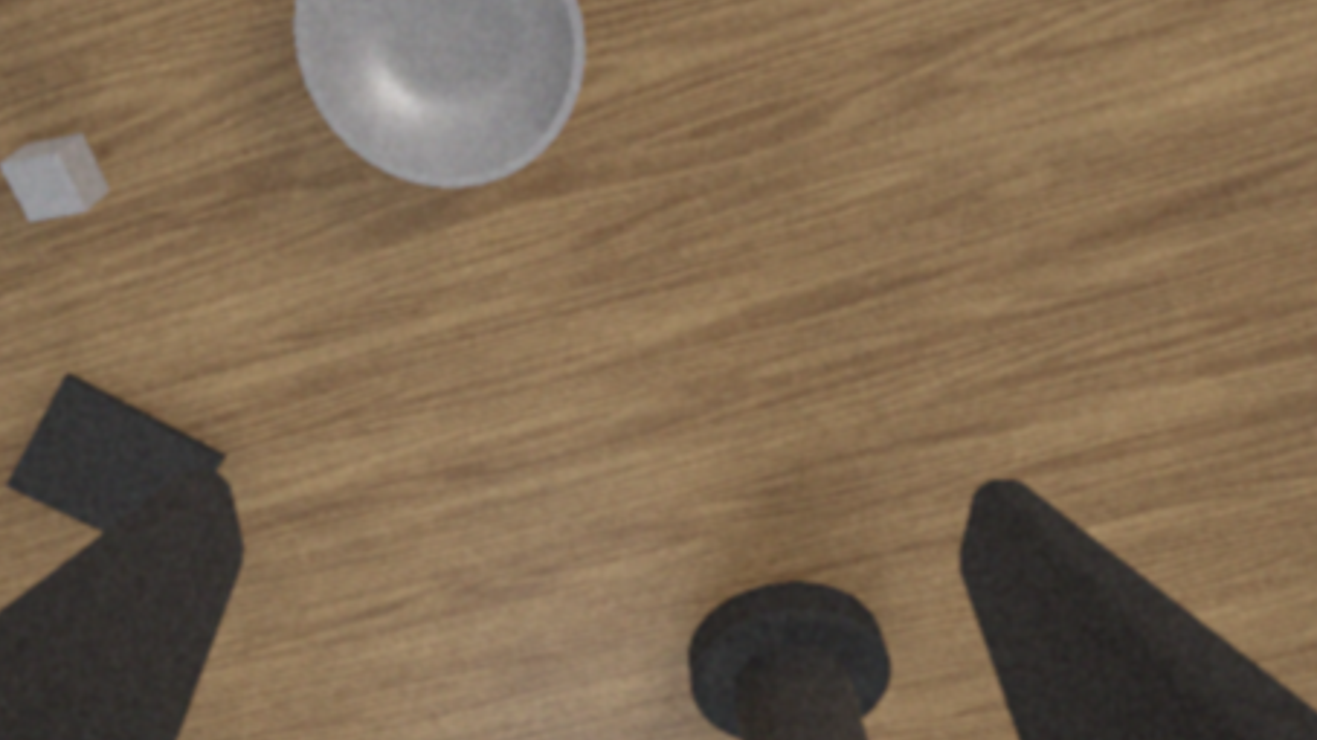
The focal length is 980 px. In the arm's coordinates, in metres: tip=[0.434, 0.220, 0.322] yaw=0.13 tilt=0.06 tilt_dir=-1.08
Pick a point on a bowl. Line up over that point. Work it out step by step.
Bowl: at (439, 36)
Spot straight below the gripper: (590, 57)
Gap right in the picture ≈ -0.046 m
Gap up in the picture ≈ 0.007 m
Picture right, in the arm's axes = (cos(yaw), sin(yaw)) = (cos(0.13), sin(0.13)) = (0.992, 0.130)
Picture up, in the arm's axes = (-sin(yaw), cos(yaw)) = (-0.130, 0.992)
Move = gap right · picture right + gap up · picture up = -0.046 · (0.992, 0.130) + 0.007 · (-0.130, 0.992) = (-0.047, 0.001) m
Target = tip + move = (0.434, 0.220) + (-0.047, 0.001) = (0.387, 0.221) m
Length of the move = √((-0.047)² + 0.001²) = 0.047 m
Already lined up (within 0.02 m)? 0.047 ≥ 0.02, so no
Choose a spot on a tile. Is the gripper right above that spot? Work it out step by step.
Tile: at (102, 457)
Spot straight below the gripper: (590, 57)
Gap right in the picture ≈ -0.191 m
Gap up in the picture ≈ -0.151 m
Picture right, in the arm's axes = (cos(yaw), sin(yaw)) = (cos(0.13), sin(0.13)) = (0.992, 0.130)
Picture up, in the arm's axes = (-sin(yaw), cos(yaw)) = (-0.130, 0.992)
Move = gap right · picture right + gap up · picture up = -0.191 · (0.992, 0.130) + (-0.151) · (-0.130, 0.992) = (-0.170, -0.175) m
Target = tip + move = (0.434, 0.220) + (-0.170, -0.175) = (0.264, 0.045) m
Length of the move = √((-0.170)² + (-0.175)²) = 0.244 m
Lined up (within 0.02 m)? 0.244 ≥ 0.02, so no
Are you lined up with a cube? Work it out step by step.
Cube: at (53, 178)
Spot straight below the gripper: (590, 57)
Gap right in the picture ≈ -0.168 m
Gap up in the picture ≈ -0.033 m
Picture right, in the arm's axes = (cos(yaw), sin(yaw)) = (cos(0.13), sin(0.13)) = (0.992, 0.130)
Picture up, in the arm's axes = (-sin(yaw), cos(yaw)) = (-0.130, 0.992)
Move = gap right · picture right + gap up · picture up = -0.168 · (0.992, 0.130) + (-0.033) · (-0.130, 0.992) = (-0.162, -0.055) m
Target = tip + move = (0.434, 0.220) + (-0.162, -0.055) = (0.272, 0.165) m
Length of the move = √((-0.162)² + (-0.055)²) = 0.171 m
Lined up (within 0.02 m)? 0.171 ≥ 0.02, so no
